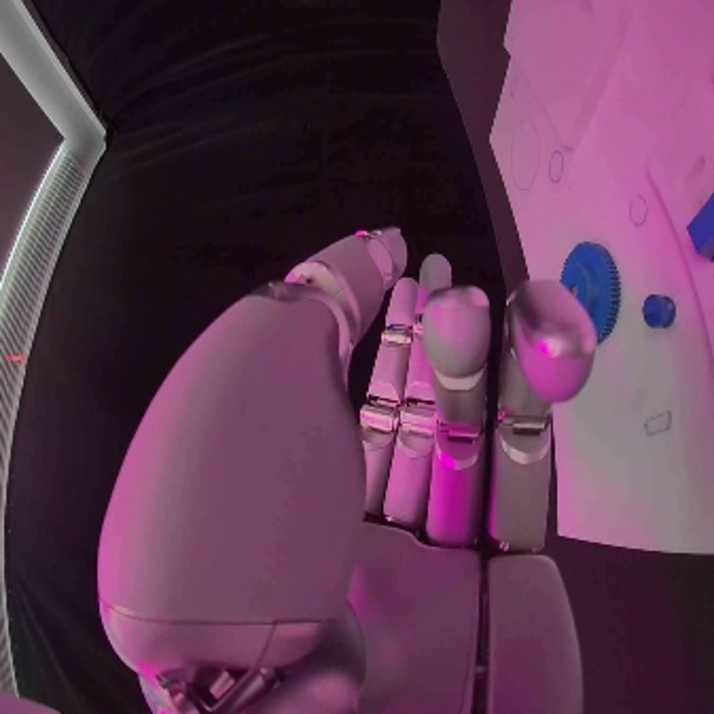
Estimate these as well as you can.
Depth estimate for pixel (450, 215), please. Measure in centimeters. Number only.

70.9

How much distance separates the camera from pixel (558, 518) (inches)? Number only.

8.4

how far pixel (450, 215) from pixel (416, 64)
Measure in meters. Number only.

0.566

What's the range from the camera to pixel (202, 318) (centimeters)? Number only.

69.6

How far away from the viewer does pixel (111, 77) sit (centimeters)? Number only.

85.4

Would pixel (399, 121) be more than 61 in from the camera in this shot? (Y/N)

N

